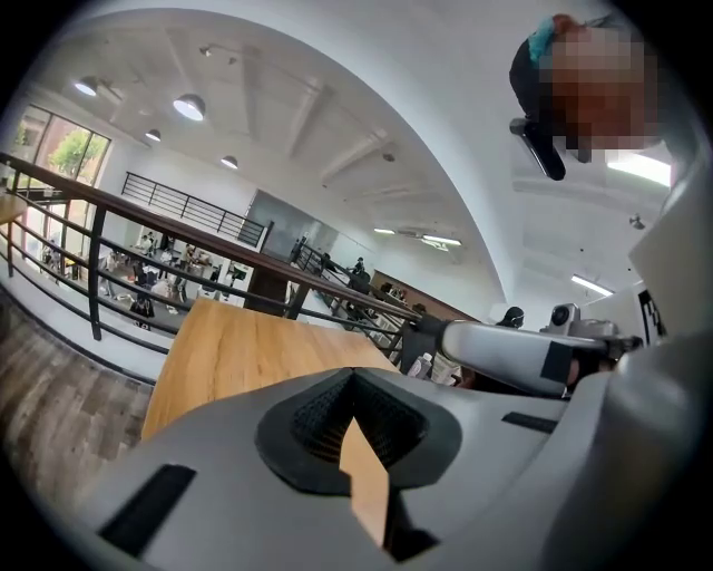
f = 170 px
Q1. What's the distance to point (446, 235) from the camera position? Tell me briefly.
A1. The depth at point (446, 235) is 4.19 meters.

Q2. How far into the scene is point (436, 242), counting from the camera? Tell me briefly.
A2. Measured from the camera, point (436, 242) is 4.23 meters away.

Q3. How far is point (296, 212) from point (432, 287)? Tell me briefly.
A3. Point (296, 212) and point (432, 287) sit about 5.06 meters from each other.

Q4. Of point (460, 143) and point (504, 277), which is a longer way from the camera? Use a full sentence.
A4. Of point (460, 143) and point (504, 277), the one with the larger depth is point (504, 277).

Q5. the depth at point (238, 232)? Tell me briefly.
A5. Point (238, 232) sits 4.45 meters from the camera.

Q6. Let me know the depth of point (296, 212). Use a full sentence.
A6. The estimated depth of point (296, 212) from the camera is 5.30 meters.

